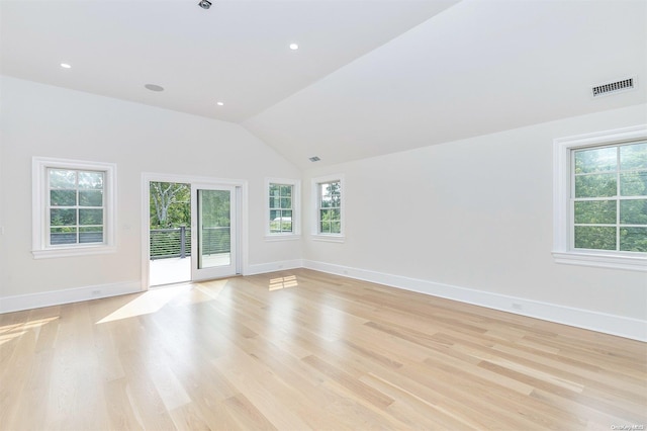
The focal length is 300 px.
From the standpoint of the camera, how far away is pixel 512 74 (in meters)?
3.27

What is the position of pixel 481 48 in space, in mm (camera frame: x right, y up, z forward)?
(1637, 1731, 3074)

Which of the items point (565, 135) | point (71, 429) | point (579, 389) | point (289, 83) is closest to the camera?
point (71, 429)

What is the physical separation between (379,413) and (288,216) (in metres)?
5.66

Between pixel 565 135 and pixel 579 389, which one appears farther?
pixel 565 135

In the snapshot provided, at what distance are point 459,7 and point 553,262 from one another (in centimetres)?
310

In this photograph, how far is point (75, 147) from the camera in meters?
4.61

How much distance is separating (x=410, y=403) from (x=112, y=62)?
4859mm

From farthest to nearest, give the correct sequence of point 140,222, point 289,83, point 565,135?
point 140,222
point 289,83
point 565,135

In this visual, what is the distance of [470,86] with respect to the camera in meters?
3.60

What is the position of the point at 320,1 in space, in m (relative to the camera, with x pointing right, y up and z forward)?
(-0.02, 1.92, 2.66)

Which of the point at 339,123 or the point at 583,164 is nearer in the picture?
the point at 583,164

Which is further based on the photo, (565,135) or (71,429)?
(565,135)

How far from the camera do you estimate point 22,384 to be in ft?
7.70

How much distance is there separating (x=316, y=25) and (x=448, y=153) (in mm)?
2816

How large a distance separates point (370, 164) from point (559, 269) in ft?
11.2

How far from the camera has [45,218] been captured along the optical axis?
14.5 ft

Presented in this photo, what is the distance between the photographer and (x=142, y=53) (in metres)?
3.49

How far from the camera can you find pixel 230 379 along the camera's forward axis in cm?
242

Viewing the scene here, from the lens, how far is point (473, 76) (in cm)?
345

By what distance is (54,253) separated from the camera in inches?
175

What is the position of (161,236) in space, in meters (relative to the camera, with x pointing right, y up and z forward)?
(-5.00, -0.64, 9.15)

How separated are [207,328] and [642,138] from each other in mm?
5259
